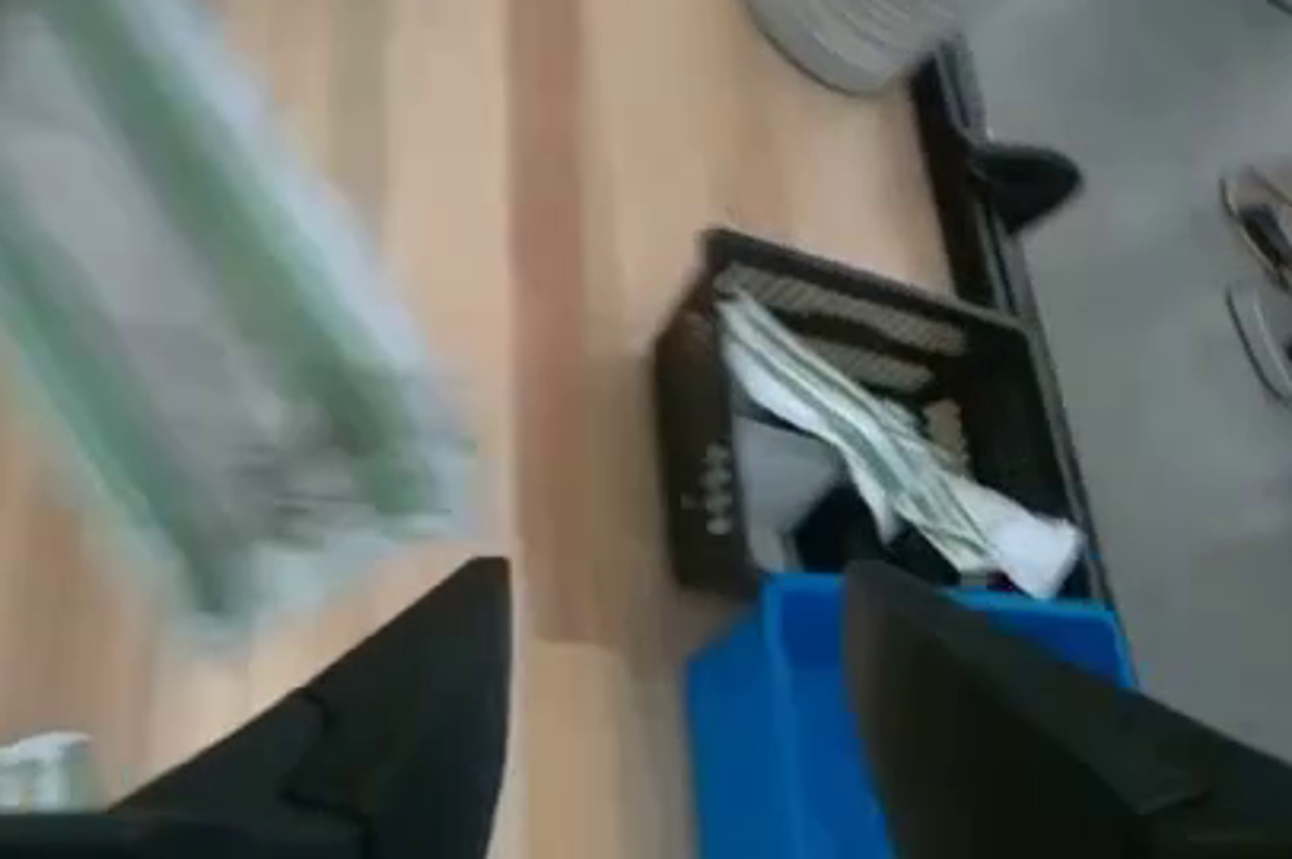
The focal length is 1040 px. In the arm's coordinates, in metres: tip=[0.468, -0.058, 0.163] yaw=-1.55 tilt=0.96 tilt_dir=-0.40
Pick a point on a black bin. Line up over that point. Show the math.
Black bin: pixel (930, 351)
Where the gripper would land: (257, 795)
Offset right in the image ≈ 0.217 m
Offset up in the image ≈ 0.170 m
Image right, in the arm's axes = (cos(yaw), sin(yaw)) = (cos(-1.55), sin(-1.55)) = (0.021, -1.000)
Image up, in the arm's axes = (-sin(yaw), cos(yaw)) = (1.000, 0.021)
Move = offset right · image right + offset up · image up = 0.217 · (0.021, -1.000) + 0.170 · (1.000, 0.021) = (0.175, -0.213) m
Target = tip + move = (0.468, -0.058) + (0.175, -0.213) = (0.643, -0.271) m
Distance to move = √(0.175² + (-0.213)²) = 0.276 m
Lined up already (within 0.02 m)? 0.276 ≥ 0.02, so no
